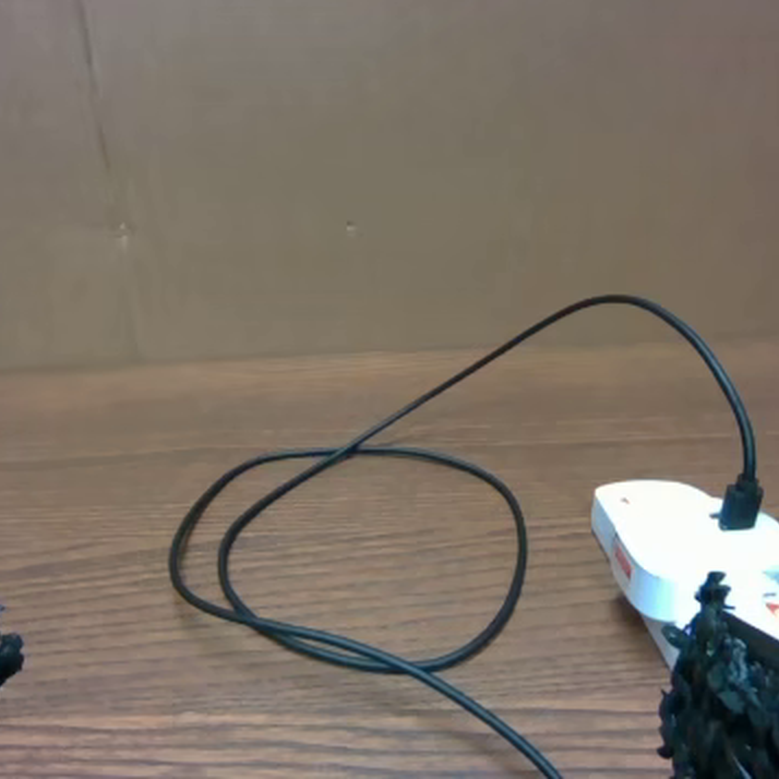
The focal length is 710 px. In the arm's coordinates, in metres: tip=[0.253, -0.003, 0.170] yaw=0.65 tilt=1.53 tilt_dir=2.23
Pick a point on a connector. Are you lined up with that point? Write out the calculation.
Connector: pixel (742, 502)
Where the gripper would land if lowered vertically: below the picture
Error right in the picture ≈ 0.161 m
Error up in the picture ≈ 0.173 m
Picture right, in the arm's axes = (cos(yaw), sin(yaw)) = (cos(0.65), sin(0.65)) = (0.796, 0.605)
Picture up, in the arm's axes = (-sin(yaw), cos(yaw)) = (-0.605, 0.796)
Move = error right × picture right + error up × picture up = 0.161 × (0.796, 0.605) + 0.173 × (-0.605, 0.796) = (0.023, 0.235) m
New position = tip + move = (0.253, -0.003) + (0.023, 0.235) = (0.276, 0.232) m
Length of the move = √(0.023² + 0.235²) = 0.236 m
Lined up (within 0.02 m)? 0.236 ≥ 0.02, so no
